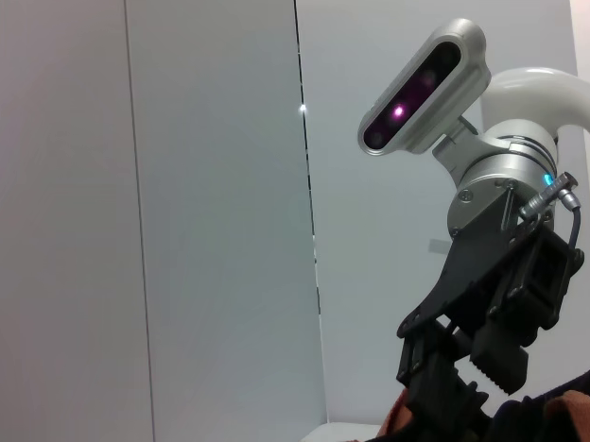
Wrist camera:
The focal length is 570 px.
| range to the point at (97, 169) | 529 millimeters |
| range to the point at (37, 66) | 484 millimeters |
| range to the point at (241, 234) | 732 millimeters |
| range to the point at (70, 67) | 514 millimeters |
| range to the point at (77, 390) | 487 millimeters |
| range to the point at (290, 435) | 799 millimeters |
